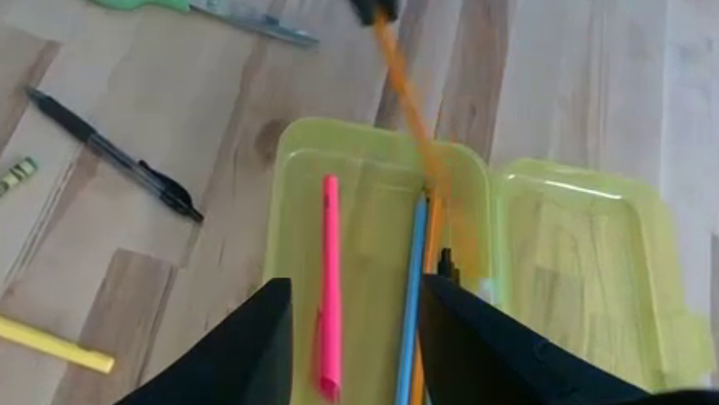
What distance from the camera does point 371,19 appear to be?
0.851ft

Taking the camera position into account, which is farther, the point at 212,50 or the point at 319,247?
the point at 212,50

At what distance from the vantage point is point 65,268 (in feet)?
0.968

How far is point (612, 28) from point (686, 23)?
0.076m

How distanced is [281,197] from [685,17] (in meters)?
0.396

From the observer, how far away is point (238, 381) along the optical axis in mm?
63

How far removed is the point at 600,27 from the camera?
465 millimetres

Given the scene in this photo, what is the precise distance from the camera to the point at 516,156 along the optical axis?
0.401 metres

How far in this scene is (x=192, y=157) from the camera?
0.337 metres

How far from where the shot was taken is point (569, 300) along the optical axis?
1.224 feet

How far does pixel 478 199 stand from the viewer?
36.6cm

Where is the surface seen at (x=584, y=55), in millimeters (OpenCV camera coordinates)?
(178, -118, 450)

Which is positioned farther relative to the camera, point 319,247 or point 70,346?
point 319,247

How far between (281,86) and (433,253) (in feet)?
0.504

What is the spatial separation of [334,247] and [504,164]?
0.481ft

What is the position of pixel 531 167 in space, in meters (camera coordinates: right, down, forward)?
(0.122, -0.025, 0.400)

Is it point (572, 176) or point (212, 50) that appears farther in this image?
point (572, 176)
